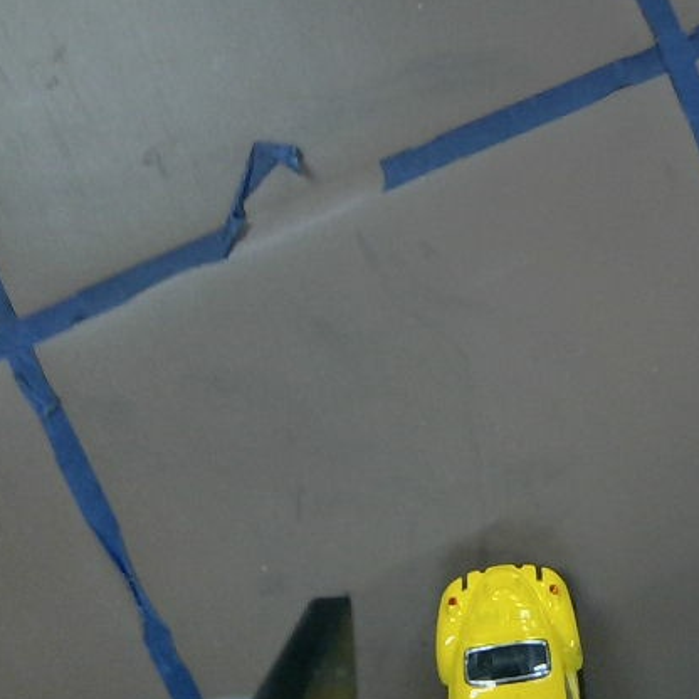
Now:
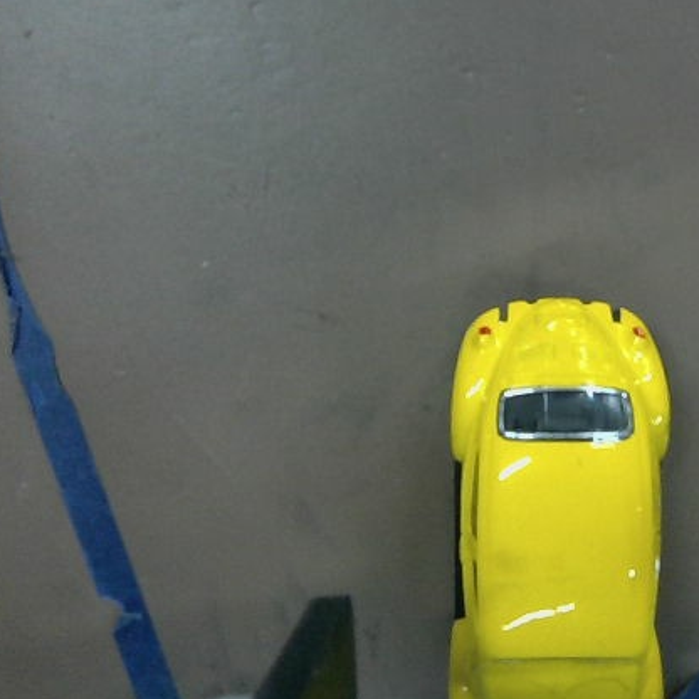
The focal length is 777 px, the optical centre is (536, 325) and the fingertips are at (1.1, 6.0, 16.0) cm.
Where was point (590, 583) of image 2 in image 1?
out of view
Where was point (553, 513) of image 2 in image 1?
out of view
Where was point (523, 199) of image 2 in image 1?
[469, 498]
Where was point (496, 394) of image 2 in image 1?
[462, 651]
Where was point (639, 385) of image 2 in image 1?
[554, 629]
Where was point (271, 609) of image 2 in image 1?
out of view
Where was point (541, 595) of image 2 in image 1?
out of view
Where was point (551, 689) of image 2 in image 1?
out of view
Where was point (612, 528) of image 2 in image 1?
out of view
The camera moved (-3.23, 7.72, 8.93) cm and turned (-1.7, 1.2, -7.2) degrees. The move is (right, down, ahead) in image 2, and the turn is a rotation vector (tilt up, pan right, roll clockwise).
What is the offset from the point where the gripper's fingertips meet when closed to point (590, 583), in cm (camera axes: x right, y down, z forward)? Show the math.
In image 1: out of view, so can't triangulate
Estimated depth ≈ 14.7 cm
Right of the camera = (x - centre x) × depth / focal length = (590 - 536) × 14.7 / 777 = 1.0 cm
Down from the camera = (y - centre y) × depth / focal length = (583 - 325) × 14.7 / 777 = 4.9 cm
From the fingertips = (right, down, depth) - fingertips = (1.0, 4.9, 14.7) - (1.1, 6.0, 16.0) = (-0.1, -1.1, -1.3) cm
Would the fingertips close on that exact spot? maybe
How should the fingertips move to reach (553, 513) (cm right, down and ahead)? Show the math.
In image 1: out of view, so can't triangulate
Estimated depth ≈ 14.9 cm
Right of the camera = (x - centre x) × depth / focal length = (553 - 536) × 14.9 / 777 = 0.3 cm
Down from the camera = (y - centre y) × depth / focal length = (513 - 325) × 14.9 / 777 = 3.6 cm
From the fingertips = (right, down, depth) - fingertips = (0.3, 3.6, 14.9) - (1.1, 6.0, 16.0) = (-0.8, -2.4, -1.1) cm
Would the fingertips close on that exact spot? no
